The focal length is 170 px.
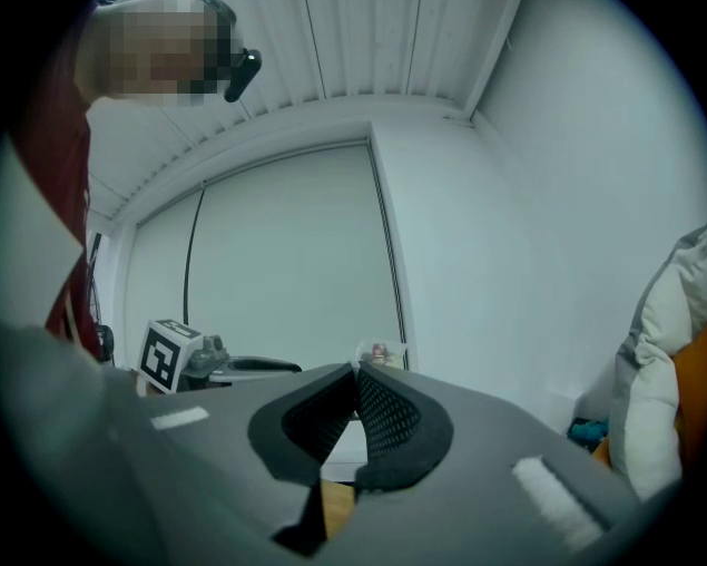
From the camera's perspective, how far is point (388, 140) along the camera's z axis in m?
1.025

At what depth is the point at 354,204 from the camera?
3.830 ft

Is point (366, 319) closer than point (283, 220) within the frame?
Yes

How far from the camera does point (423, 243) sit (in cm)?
85.3

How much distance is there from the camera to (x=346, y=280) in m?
1.064

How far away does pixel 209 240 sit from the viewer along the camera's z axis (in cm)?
123.3

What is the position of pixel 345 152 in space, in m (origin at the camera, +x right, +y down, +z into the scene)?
(-0.073, -1.181, 1.287)

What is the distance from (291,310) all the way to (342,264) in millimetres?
449

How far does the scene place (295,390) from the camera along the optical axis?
67 millimetres

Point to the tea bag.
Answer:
(381, 354)

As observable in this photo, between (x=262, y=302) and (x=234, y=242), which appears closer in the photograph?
(x=262, y=302)

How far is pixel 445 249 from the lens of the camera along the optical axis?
2.752 feet

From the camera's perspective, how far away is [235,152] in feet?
3.849

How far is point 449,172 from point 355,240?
82.3 cm

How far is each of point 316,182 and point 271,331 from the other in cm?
119.3

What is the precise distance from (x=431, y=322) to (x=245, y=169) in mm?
2081

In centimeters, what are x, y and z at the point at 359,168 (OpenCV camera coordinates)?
(4.5, -94.8, 123.4)

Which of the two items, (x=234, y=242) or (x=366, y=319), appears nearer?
(x=366, y=319)
